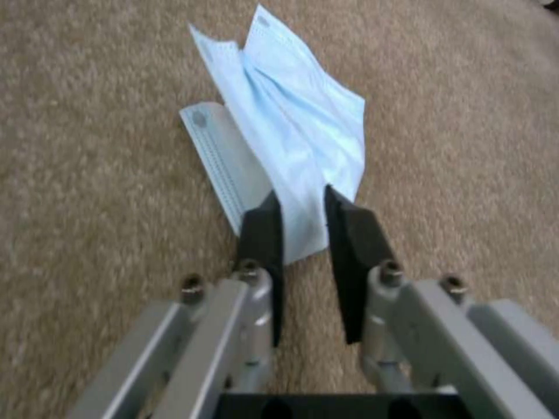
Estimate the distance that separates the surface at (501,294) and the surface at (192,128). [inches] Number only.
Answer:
8.8
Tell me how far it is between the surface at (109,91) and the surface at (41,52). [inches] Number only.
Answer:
1.3
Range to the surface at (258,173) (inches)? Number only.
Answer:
5.6
